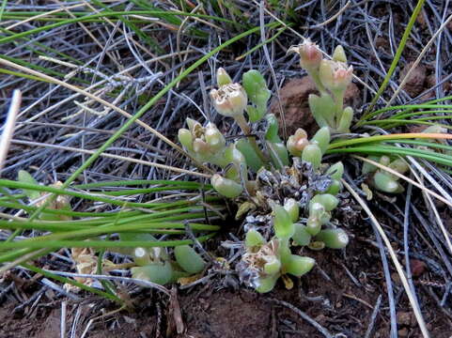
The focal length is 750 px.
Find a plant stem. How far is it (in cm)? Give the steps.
Pixel: (250, 138)
Edge pixels: (238, 115), (265, 162)
Size in the image = √((265 − 238)² + (162 − 115)²) = 54 px
Real size ≈ 1.5 cm
Distance from the camera = focal length × real size ÷ size in the image = 750 × 1.5 ÷ 54 = 20.8 cm
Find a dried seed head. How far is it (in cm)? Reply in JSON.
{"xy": [229, 99], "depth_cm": 20.2}
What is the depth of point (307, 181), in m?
0.210
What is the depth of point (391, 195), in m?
0.220
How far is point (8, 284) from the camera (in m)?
0.230
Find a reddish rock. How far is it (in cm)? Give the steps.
Pixel: (302, 106)
Edge pixels: (270, 112), (359, 91)
Size in the image = √((359 − 270)² + (112 − 91)²) = 91 px
Real size ≈ 2.9 cm
Distance from the camera = focal length × real size ÷ size in the image = 750 × 2.9 ÷ 91 = 23.9 cm
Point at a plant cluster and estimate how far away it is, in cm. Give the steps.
Pixel: (278, 167)
Edge pixels: (271, 289), (293, 47)
Size in the image = √((293 − 271)² + (289 − 47)²) = 243 px
Real size ≈ 6.7 cm
Distance from the camera = focal length × real size ÷ size in the image = 750 × 6.7 ÷ 243 = 20.7 cm
